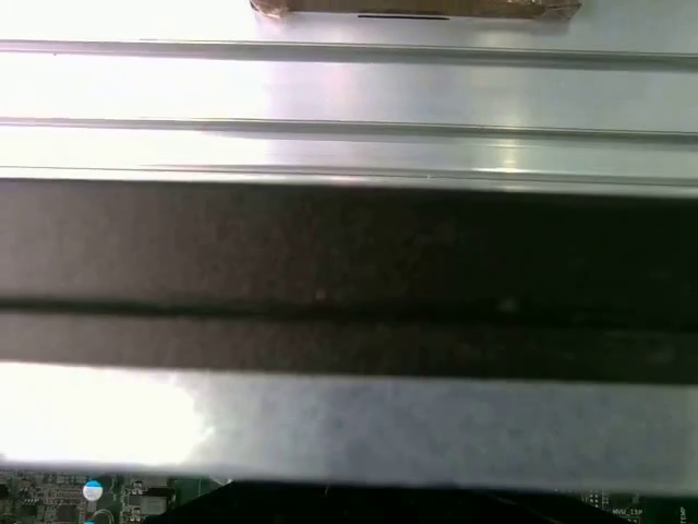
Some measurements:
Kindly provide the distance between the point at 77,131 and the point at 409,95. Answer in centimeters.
16.4 cm

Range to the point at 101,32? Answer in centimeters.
21.0 cm

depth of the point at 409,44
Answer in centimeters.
20.9 cm

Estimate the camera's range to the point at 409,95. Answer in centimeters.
21.0 cm

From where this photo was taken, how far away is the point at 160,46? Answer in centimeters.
21.0 cm

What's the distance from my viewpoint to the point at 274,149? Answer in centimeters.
21.2 cm

